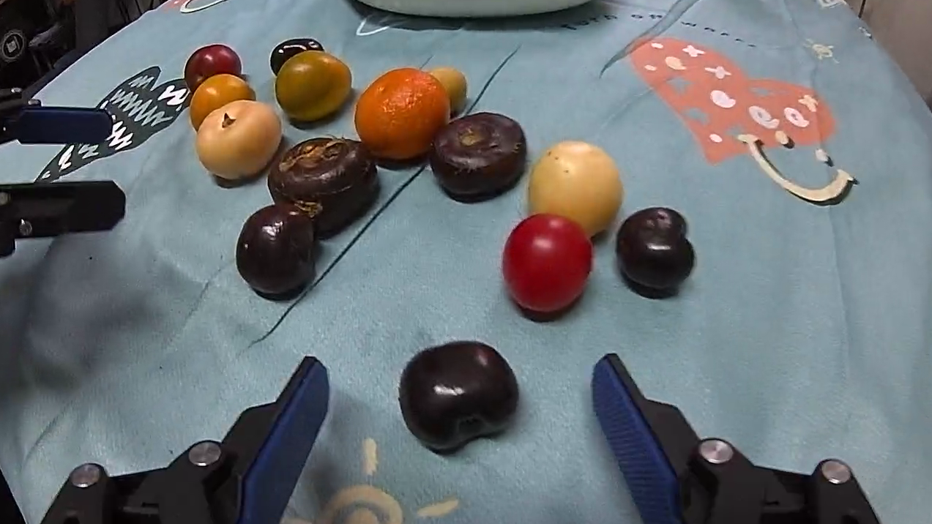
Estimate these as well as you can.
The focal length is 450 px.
Operator: Compared to the red tomato at (546, 252), is the small yellow fruit at (452, 80) down or up on screen?
Robot: up
Operator: Robot gripper fingers open to 2 cm: is the dark fruit at (457, 390) too wide to fit between them?
Robot: yep
Operator: Moving the small yellow fruit at (452, 80) toward the dark fruit at (457, 390): up or down, as seen in the picture?
Robot: down
Operator: Which way in the image, up or down, should the robot move the tan round fruit at (575, 182) to put it at the small yellow fruit at (452, 80)?
Robot: up
